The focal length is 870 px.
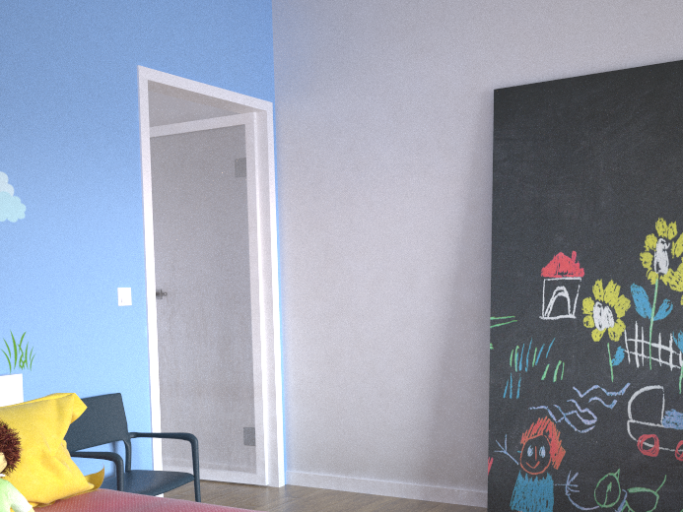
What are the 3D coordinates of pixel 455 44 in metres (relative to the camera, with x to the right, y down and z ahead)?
(0.55, -1.02, 4.36)

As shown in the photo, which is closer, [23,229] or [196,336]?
[23,229]

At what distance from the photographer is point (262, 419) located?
15.7 feet

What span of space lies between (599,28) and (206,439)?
299 cm

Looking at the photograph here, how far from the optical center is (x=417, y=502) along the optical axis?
4.34m

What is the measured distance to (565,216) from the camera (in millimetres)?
3958

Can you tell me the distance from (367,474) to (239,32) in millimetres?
2423

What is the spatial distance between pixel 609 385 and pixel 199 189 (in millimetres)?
2514

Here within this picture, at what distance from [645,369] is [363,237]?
5.21 feet

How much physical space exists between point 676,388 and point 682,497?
45cm

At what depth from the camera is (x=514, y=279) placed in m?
4.05

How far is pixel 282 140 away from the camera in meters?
4.88

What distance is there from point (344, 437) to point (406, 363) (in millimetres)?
562

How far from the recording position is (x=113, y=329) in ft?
12.4

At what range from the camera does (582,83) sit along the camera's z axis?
157 inches

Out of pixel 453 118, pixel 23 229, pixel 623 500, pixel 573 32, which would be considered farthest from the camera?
pixel 453 118

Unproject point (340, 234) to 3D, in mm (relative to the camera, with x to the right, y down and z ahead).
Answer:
(-6, -111, 4679)

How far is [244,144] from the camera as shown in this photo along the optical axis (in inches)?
192

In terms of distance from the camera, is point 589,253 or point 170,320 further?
point 170,320

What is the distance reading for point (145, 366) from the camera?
3930 millimetres

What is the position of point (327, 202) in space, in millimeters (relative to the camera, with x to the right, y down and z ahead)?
(-75, -285, 4721)

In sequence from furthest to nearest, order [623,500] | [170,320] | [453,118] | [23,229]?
1. [170,320]
2. [453,118]
3. [623,500]
4. [23,229]

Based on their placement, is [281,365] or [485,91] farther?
[281,365]
